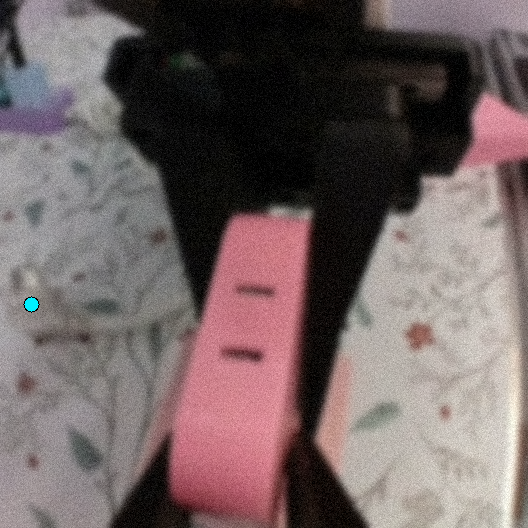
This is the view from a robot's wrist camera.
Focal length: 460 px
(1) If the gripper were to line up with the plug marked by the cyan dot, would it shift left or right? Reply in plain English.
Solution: Should be left.
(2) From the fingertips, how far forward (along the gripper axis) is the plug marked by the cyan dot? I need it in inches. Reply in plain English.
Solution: 5.5 inches in the pointing direction.
